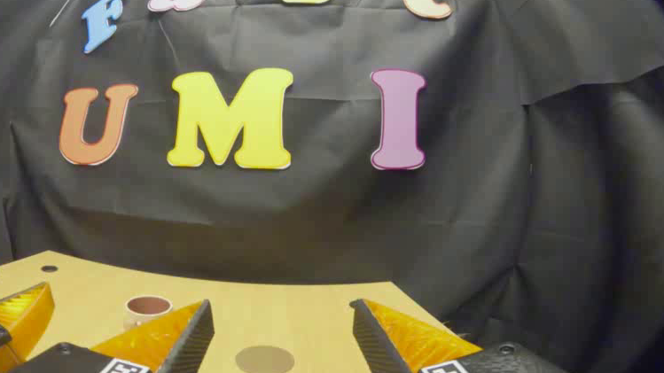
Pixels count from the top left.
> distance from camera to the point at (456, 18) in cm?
76.2
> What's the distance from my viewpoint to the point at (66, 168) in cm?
63.4
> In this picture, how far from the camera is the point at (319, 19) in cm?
75.4
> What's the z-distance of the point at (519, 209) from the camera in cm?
76.1
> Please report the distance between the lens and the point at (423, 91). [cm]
74.4
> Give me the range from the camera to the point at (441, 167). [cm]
75.2
